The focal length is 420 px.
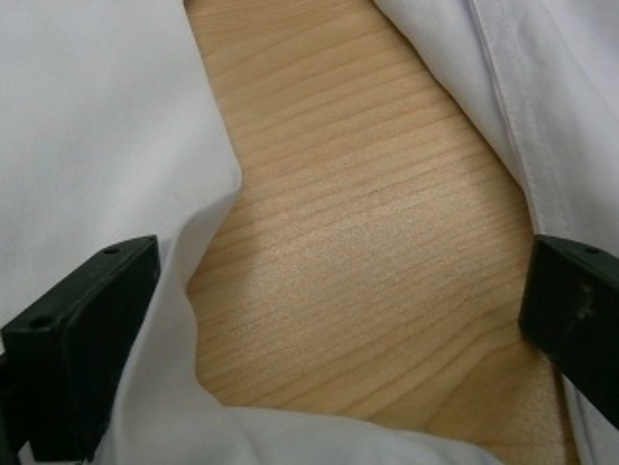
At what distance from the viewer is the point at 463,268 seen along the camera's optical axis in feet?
0.35

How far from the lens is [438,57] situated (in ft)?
0.42

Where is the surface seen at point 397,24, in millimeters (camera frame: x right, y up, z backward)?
(30, 70, -142)

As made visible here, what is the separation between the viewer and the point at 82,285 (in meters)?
0.07

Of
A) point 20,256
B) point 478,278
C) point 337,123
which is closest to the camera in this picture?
point 20,256

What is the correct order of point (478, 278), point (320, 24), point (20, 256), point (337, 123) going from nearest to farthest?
point (20, 256), point (478, 278), point (337, 123), point (320, 24)

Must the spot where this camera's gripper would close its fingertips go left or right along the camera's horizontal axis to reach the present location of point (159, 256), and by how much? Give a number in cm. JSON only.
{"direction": "left", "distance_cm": 4.0}

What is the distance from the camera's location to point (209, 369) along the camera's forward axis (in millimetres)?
95

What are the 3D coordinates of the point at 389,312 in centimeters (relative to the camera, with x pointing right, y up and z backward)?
(1.9, -1.9, -10.1)

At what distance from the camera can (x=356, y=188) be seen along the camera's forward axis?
117mm

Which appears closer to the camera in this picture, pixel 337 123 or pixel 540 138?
pixel 540 138

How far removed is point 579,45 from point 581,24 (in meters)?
0.01

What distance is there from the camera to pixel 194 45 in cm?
13.2

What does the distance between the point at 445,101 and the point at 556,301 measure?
7.6cm

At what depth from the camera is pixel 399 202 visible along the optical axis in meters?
0.12

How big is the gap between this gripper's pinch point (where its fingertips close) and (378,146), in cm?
3.7

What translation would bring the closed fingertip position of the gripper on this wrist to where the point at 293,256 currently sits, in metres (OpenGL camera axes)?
(-0.011, 0.001, 0.006)

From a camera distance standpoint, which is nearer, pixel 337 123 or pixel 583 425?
pixel 583 425

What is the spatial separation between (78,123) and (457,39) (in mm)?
109

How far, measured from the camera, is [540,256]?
8.1 centimetres

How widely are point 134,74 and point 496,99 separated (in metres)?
0.10

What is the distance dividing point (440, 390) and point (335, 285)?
0.03 metres

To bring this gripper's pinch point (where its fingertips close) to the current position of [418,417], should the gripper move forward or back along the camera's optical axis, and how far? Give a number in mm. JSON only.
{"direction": "back", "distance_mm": 23}

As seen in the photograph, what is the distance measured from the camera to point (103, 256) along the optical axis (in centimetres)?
7.8

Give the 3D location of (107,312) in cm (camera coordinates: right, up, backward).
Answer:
(-3.3, -1.3, -6.8)

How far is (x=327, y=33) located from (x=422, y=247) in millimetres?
84

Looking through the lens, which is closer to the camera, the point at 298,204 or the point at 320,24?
the point at 298,204
